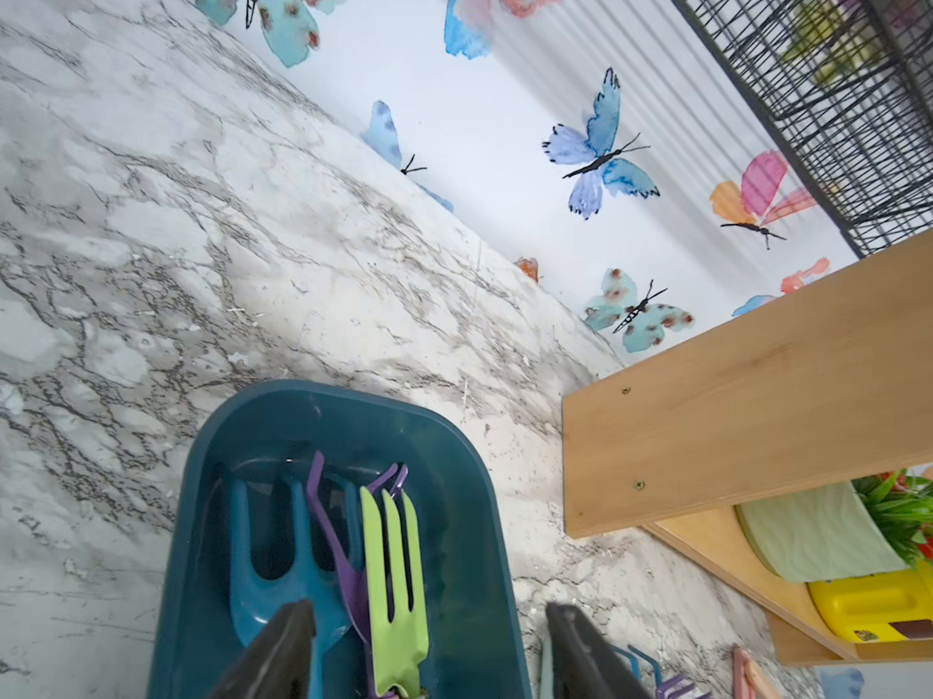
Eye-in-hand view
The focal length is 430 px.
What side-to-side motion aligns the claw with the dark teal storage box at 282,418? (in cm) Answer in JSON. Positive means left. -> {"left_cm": 7.6}
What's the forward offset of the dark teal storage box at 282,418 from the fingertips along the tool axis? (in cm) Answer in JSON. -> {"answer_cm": 13.3}
